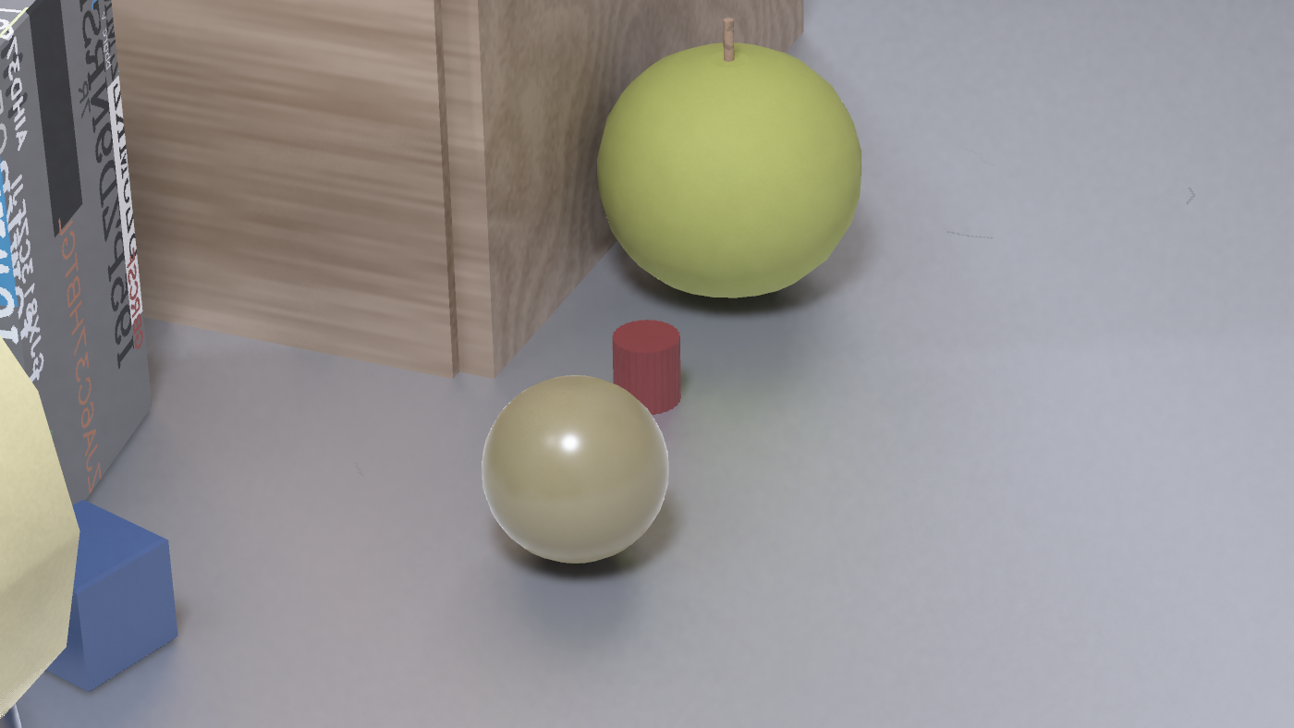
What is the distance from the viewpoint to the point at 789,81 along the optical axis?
82.9 centimetres

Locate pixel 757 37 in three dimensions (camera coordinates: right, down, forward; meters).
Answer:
(0.030, -0.088, 0.951)

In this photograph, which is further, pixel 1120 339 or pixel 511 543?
pixel 1120 339

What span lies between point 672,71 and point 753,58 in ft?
0.06

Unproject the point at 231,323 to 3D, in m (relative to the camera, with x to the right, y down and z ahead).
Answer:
(-0.099, -0.010, 0.841)

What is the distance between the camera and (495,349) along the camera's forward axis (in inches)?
32.28

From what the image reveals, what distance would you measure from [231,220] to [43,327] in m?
0.09

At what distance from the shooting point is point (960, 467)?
78.5cm

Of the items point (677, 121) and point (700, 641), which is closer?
point (700, 641)

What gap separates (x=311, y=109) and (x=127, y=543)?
0.426ft

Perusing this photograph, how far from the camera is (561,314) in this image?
2.783ft

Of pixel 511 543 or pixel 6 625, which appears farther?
pixel 511 543

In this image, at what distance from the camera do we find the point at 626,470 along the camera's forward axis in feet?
2.40

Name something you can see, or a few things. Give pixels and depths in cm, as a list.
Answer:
- cap (648,363): 80.0 cm

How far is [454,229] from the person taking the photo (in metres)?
0.81

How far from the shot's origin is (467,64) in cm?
78.3

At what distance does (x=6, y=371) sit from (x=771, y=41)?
503mm

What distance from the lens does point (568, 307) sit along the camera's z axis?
85.1 centimetres
